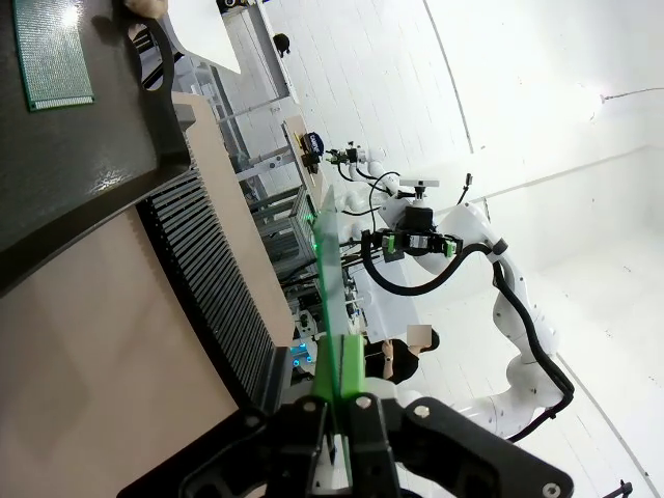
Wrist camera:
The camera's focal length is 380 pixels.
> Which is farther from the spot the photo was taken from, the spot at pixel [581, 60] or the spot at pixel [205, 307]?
the spot at pixel [581, 60]
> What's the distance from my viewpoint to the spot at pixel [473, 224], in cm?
81.3 centimeters
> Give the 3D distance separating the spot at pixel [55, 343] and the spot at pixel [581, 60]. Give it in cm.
515.3 centimeters
